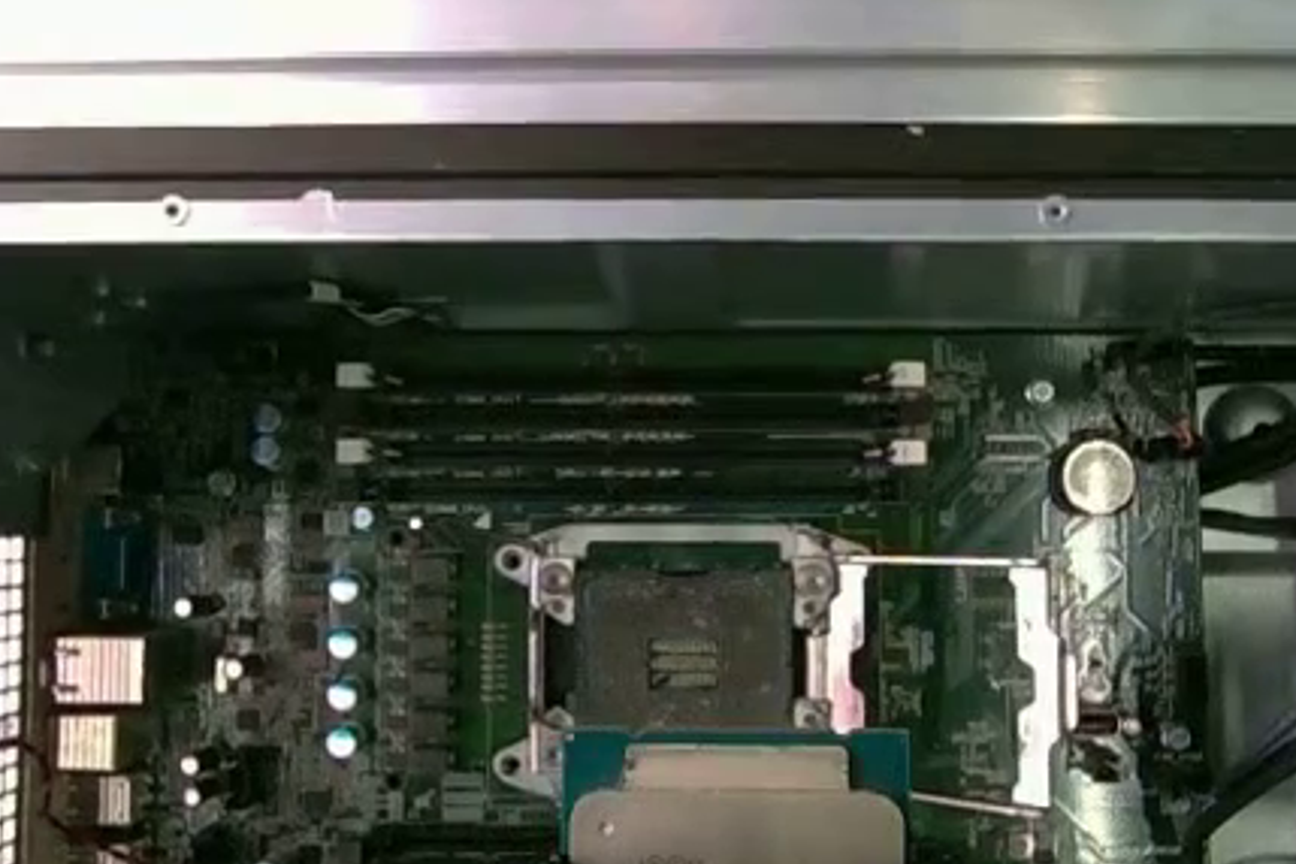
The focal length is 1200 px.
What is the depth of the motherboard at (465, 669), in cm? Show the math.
True span ≈ 30.0 cm
Edge pixels: (60, 657), (1204, 692)
Apparent span = sqrt((1204 - 60)^2 + (692 - 657)^2) = 1145 px
Depth = focal length * true span / apparent span = 1200 * 30.0 / 1145 = 31.4 cm
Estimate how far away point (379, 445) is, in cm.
32.0
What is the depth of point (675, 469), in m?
0.33
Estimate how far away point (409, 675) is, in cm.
32.7
